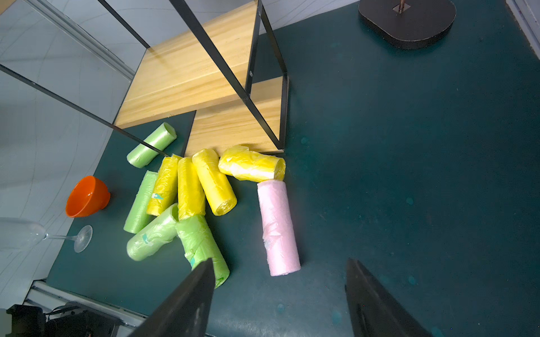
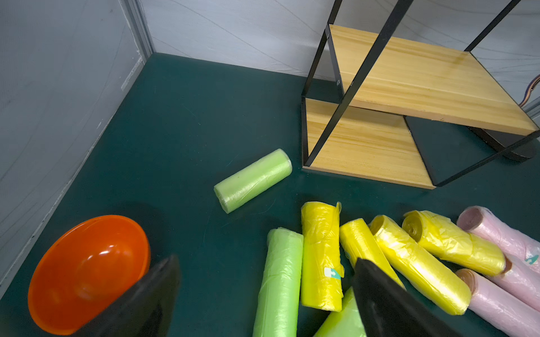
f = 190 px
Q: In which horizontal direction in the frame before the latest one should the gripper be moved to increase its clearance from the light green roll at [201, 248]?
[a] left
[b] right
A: b
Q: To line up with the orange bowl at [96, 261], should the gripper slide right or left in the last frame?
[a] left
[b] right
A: a
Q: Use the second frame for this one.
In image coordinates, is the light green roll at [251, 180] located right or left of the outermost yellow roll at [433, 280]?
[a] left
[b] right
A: a
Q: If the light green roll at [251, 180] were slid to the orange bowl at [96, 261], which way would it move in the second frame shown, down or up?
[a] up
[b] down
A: b
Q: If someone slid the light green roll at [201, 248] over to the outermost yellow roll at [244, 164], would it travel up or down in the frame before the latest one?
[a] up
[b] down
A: a
